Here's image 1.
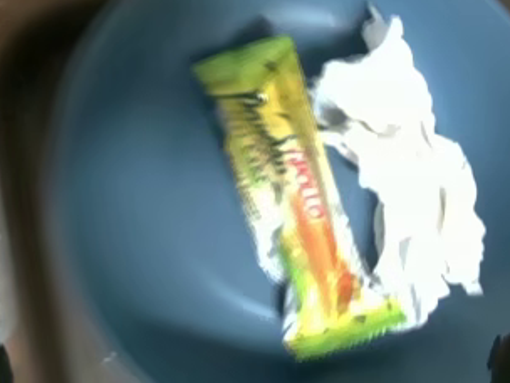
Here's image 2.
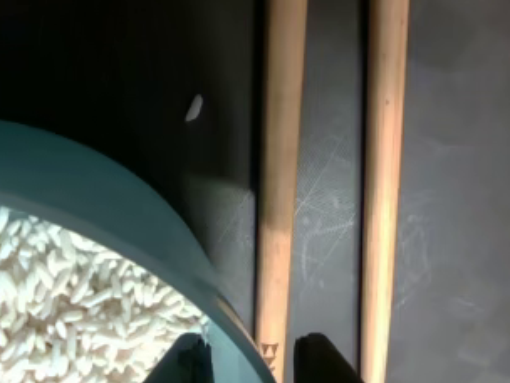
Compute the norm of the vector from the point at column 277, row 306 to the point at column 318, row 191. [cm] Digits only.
3.0
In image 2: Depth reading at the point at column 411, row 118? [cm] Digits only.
11.5
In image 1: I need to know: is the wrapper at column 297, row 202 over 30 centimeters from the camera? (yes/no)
no
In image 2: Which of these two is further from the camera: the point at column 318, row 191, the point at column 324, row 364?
point at column 318, row 191
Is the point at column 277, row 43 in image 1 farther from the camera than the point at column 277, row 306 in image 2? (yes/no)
yes
